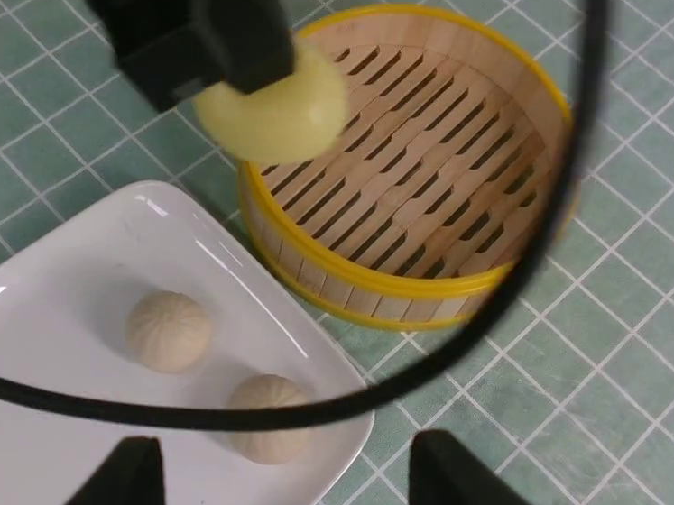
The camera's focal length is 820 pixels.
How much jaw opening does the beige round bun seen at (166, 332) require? 5.1 cm
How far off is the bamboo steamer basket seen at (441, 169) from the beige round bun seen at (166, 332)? 22.9 cm
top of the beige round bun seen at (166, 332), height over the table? 4.3 cm
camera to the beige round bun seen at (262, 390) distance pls 47.9 cm
